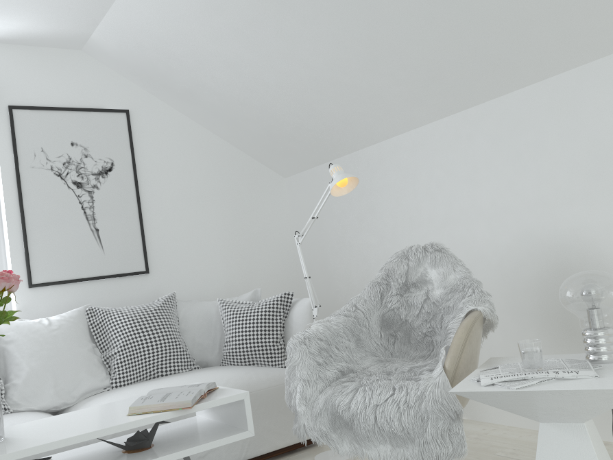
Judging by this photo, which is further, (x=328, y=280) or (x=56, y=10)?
(x=328, y=280)

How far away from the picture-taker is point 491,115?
3.04 metres

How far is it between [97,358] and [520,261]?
2.17 meters

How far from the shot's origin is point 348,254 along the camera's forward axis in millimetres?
4022

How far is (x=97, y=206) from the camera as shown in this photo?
3727 millimetres

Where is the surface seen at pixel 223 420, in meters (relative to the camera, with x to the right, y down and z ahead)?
(-0.32, 0.73, 2.33)

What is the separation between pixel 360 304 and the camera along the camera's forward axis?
8.96 feet

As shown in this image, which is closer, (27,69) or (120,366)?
(120,366)

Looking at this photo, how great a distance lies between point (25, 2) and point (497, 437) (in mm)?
3215

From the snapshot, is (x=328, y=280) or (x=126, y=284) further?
(x=328, y=280)

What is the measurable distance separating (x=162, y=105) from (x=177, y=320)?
4.93 feet

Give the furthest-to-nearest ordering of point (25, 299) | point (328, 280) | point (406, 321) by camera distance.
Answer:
point (328, 280) > point (25, 299) > point (406, 321)

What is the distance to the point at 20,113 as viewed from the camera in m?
3.54

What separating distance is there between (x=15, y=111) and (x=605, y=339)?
10.7ft

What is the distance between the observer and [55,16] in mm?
3319

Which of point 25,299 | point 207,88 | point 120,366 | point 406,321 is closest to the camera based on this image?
point 406,321

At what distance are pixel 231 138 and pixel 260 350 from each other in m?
1.66

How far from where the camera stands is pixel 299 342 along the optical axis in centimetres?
240

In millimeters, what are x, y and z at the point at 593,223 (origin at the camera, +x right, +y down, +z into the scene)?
(1236, -29, 2656)

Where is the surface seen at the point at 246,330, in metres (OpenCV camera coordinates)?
(-0.33, 0.54, 3.28)

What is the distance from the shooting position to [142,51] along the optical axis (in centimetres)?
361

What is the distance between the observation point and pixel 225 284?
4.17 metres

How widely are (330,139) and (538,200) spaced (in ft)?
4.68
